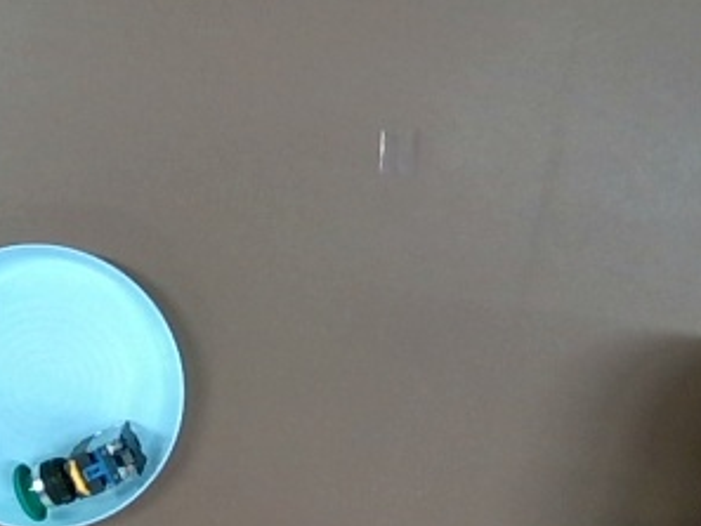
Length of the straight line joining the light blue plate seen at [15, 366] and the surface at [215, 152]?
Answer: 18.9 centimeters
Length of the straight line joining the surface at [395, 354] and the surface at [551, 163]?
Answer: 15.4 centimeters
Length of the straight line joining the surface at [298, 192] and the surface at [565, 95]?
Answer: 17.6 centimeters
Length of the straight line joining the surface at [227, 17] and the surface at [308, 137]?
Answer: 9.0 centimeters
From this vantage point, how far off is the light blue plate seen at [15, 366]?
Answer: 56.7 centimeters
